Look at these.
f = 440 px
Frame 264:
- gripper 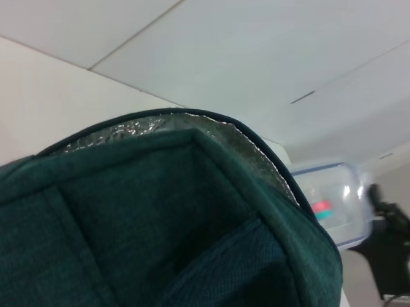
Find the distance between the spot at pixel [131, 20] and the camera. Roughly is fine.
45 cm.
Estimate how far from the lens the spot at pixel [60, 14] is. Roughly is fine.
41 cm.
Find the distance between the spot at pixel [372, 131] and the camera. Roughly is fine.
106 cm.
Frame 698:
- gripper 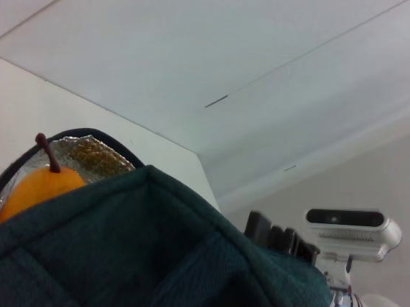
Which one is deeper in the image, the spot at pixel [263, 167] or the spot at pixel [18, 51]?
The spot at pixel [263, 167].
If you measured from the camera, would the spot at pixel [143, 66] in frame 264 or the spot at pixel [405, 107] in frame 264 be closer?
The spot at pixel [143, 66] in frame 264.
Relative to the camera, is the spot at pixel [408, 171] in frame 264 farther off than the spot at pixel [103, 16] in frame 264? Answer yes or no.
Yes.
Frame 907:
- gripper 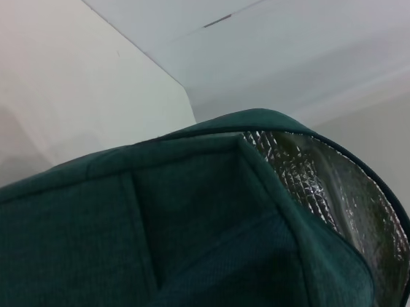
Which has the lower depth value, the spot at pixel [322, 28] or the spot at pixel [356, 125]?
The spot at pixel [322, 28].
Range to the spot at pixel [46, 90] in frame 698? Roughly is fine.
52 cm.
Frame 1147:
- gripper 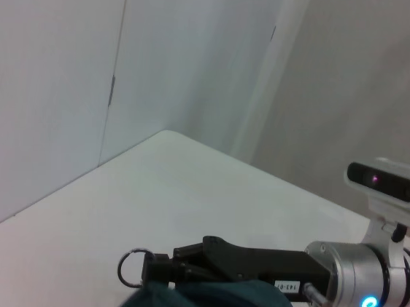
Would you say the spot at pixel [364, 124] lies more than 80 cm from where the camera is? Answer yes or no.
Yes.
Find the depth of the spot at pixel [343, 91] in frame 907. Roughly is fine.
122 cm.
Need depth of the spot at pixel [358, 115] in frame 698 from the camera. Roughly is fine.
110 cm.
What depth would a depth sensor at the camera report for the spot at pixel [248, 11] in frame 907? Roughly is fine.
65 cm.
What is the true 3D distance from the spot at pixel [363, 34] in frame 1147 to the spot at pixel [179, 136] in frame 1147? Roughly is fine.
77 cm.
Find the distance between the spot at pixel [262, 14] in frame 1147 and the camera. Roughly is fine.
101 cm.
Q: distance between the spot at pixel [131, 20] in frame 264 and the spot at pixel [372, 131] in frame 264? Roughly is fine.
78 cm.
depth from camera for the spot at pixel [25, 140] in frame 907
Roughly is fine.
33 cm.
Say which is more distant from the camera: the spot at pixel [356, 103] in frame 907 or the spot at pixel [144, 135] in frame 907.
The spot at pixel [356, 103] in frame 907.
